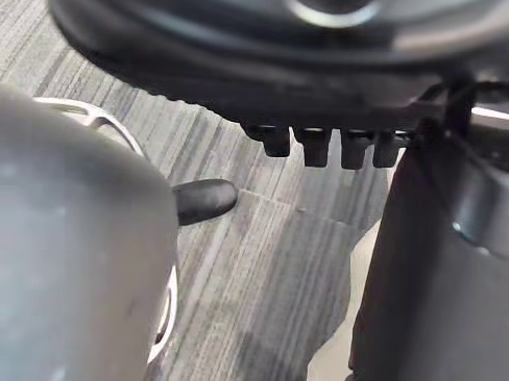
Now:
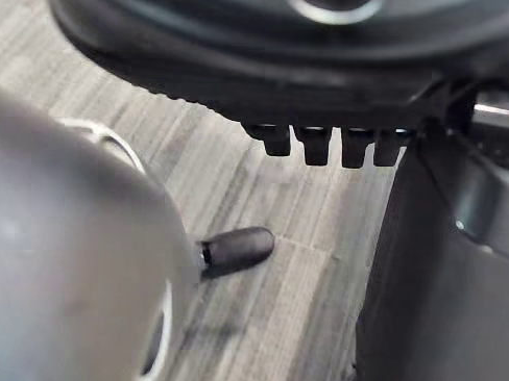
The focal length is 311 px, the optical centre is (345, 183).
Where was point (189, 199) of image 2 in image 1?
[145, 149]
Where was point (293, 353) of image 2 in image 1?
[257, 298]
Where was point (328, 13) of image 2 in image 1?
moved
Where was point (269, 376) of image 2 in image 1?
[233, 319]
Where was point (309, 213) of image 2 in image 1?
[273, 166]
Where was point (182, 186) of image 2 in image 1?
[136, 135]
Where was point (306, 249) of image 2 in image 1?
[269, 201]
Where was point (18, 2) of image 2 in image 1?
out of view
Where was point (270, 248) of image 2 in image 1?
[233, 200]
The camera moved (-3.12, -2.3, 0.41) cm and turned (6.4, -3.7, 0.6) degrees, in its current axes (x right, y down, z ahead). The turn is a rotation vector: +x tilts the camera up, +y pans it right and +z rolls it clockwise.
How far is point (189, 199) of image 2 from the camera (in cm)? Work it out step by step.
Match in image 1: (145, 149)
Lens distortion: small
With the camera's turn undone = (145, 149) rotated by (-6.4, 3.7, -0.6) degrees = (173, 186)
Shift in x = 173 − 189 = -16 px
Pixels from centre = 173 − 345 = -172 px
Depth = (focal length × move right − pixels from centre × move ahead) / shift = (311 × (-3.12) − (-172) × 0.41) / (-16) = (-970.32 − (-70.52)) / (-16) = -899.8 / (-16) = 56.2 cm
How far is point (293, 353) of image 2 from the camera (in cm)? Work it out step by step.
Match in image 1: (257, 298)
Lens distortion: small
With the camera's turn undone = (257, 298) rotated by (-6.4, 3.7, -0.6) degrees = (276, 338)
Shift in x = 276 − 293 = -17 px
Pixels from centre = 276 − 345 = -69 px
Depth = (focal length × move right − pixels from centre × move ahead) / shift = (311 × (-3.12) − (-69) × 0.41) / (-17) = (-970.32 − (-28.29)) / (-17) = -942.03 / (-17) = 55.4 cm
